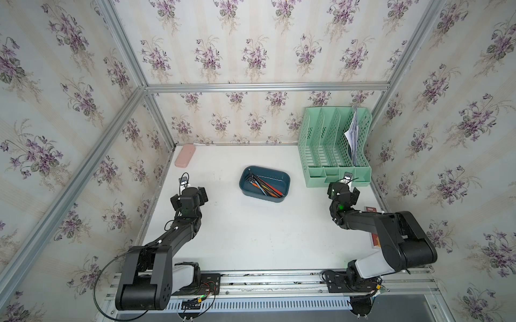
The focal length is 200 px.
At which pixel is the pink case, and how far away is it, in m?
(187, 151), 1.157 m
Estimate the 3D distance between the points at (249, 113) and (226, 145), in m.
0.266
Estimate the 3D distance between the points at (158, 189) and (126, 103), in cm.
46.5
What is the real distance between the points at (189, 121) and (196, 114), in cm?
6.4
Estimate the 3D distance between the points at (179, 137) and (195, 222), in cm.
72.6
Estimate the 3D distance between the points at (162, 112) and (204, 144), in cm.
30.1
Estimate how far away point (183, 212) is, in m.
0.688
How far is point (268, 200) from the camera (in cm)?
98.0
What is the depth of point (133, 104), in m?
0.843
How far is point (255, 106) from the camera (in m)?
1.093
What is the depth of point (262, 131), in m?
1.209
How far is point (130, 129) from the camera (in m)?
0.886
